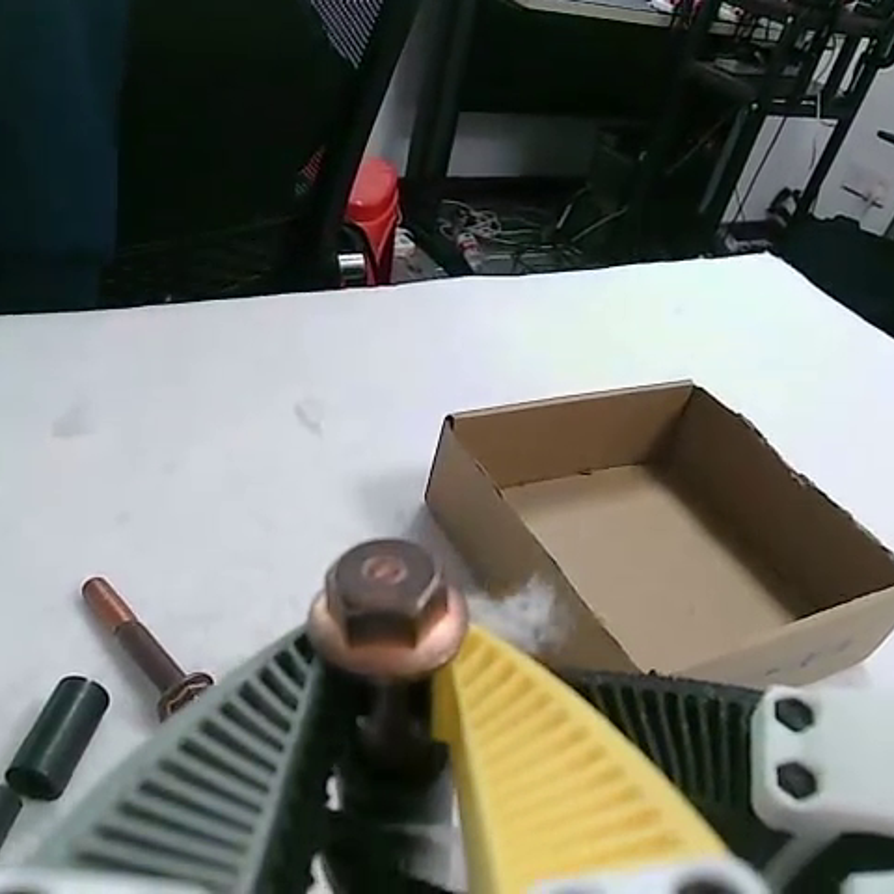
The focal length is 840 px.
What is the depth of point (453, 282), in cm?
56.1
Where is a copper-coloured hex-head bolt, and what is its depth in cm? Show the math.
Pixel: (386, 623)
Edges: (327, 582), (460, 645)
Apparent size = sqrt((460 - 327)**2 + (645 - 582)**2) = 147 px
Actual size ~ 1.8 cm
Distance from the camera = focal length * actual size / apparent size = 840 * 1.8 / 147 = 10.3 cm
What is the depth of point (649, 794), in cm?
8.2
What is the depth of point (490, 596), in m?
0.346
